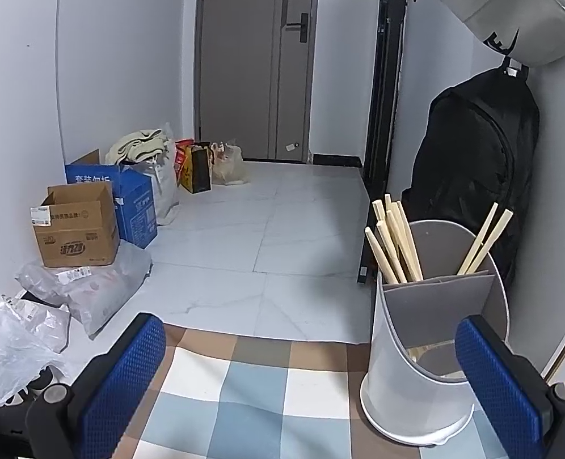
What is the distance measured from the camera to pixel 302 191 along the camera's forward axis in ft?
6.593

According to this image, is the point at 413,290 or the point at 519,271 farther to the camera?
the point at 519,271

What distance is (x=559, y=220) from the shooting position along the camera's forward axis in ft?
1.230

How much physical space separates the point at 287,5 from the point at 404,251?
7.771 ft

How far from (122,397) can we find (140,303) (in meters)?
1.091

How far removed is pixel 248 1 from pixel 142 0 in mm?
862

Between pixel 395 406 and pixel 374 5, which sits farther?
pixel 374 5

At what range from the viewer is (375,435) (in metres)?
0.275

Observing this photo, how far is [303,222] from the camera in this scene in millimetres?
1642

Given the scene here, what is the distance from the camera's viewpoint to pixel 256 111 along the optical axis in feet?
7.943

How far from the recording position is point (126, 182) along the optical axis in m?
1.245

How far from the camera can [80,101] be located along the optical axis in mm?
1182

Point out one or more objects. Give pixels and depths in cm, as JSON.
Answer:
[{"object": "table", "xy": [253, 408], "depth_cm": 30.4}]

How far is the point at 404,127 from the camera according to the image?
128.0cm

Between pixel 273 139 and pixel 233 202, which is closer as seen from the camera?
pixel 233 202

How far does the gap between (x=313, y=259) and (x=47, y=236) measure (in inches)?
38.05

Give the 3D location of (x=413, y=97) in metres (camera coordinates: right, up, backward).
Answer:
(0.473, 0.484, -1.147)

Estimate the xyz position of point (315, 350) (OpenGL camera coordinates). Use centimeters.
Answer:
(3.6, -13.8, -38.1)
